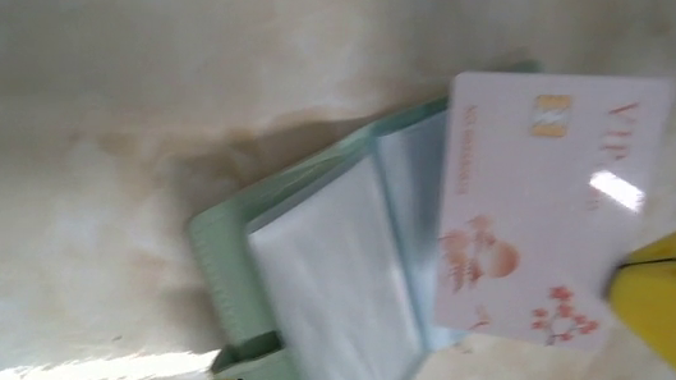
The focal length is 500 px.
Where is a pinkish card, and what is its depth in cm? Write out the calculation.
Pixel: (550, 154)
Endpoints: (533, 340), (564, 76)
Span in the image = √((564 - 533)² + (340 - 76)²) = 266 px
Actual span ≈ 8.3 cm
Distance from the camera = focal length · actual span / span in the image = 500 · 8.3 / 266 = 15.6 cm
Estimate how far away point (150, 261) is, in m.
0.15
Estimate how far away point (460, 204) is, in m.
0.16
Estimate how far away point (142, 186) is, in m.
0.15
